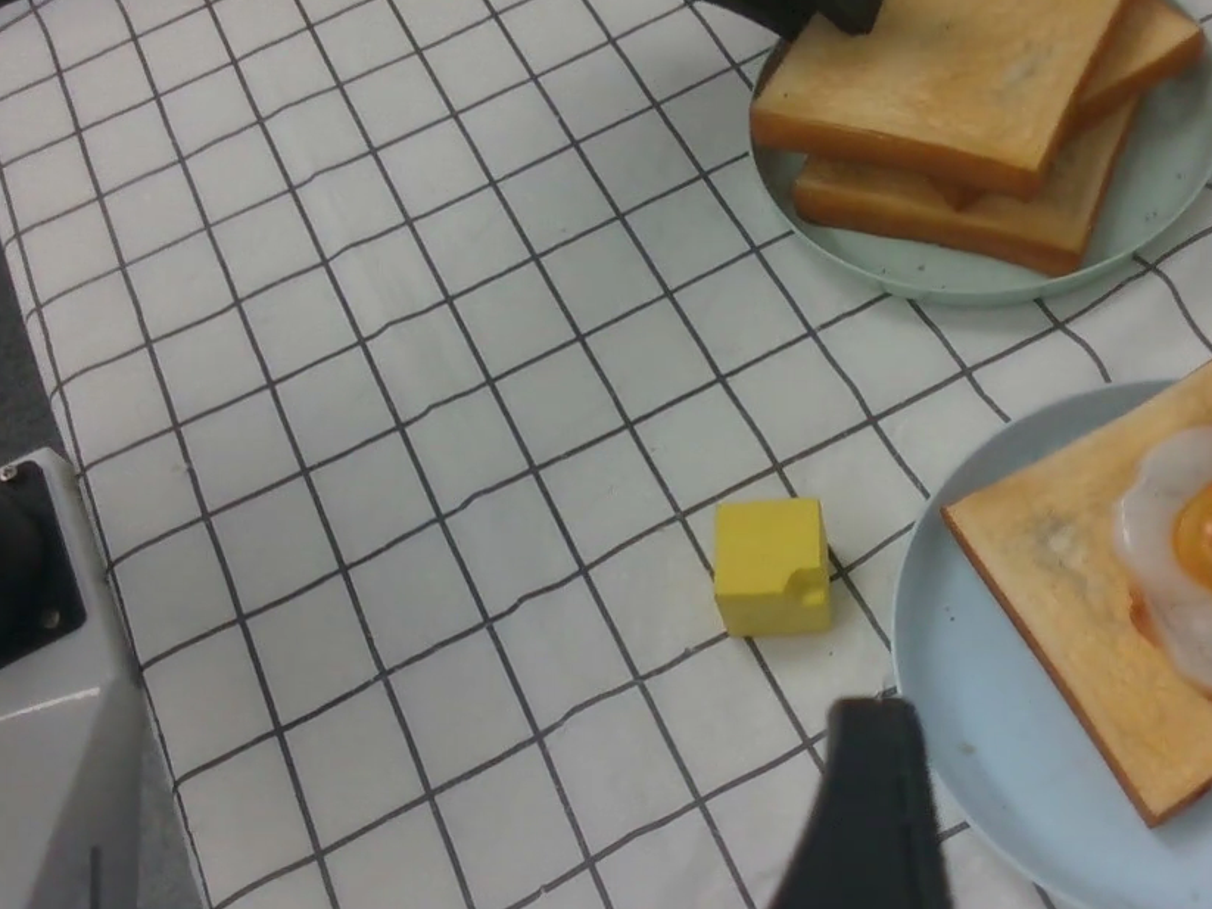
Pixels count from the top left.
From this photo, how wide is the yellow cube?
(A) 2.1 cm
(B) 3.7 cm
(B)
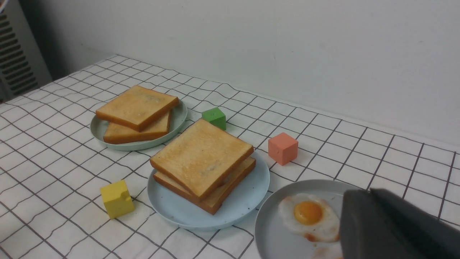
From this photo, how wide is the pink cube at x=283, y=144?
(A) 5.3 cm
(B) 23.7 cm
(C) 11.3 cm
(A)
